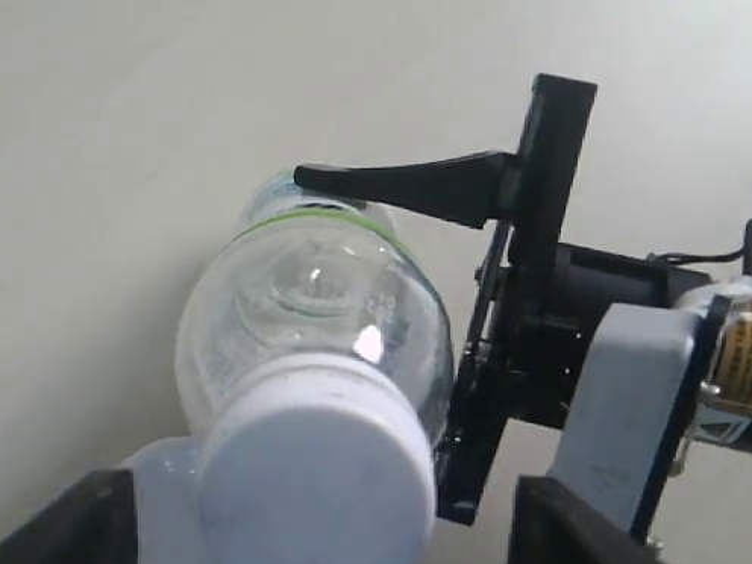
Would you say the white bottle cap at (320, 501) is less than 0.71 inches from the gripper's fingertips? yes
